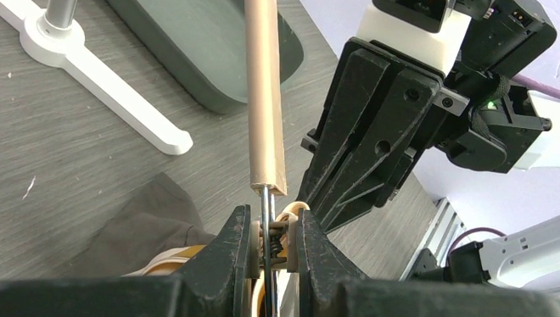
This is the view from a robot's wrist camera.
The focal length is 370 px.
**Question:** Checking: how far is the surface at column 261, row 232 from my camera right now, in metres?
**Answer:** I'd estimate 0.129 m.

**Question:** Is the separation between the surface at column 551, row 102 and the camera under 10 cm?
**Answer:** no

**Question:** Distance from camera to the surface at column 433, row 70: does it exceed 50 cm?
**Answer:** no

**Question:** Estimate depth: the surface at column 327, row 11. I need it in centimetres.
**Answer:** Somewhere near 87.7 cm.

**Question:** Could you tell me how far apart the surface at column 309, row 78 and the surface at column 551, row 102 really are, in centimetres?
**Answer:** I get 46.5 cm.

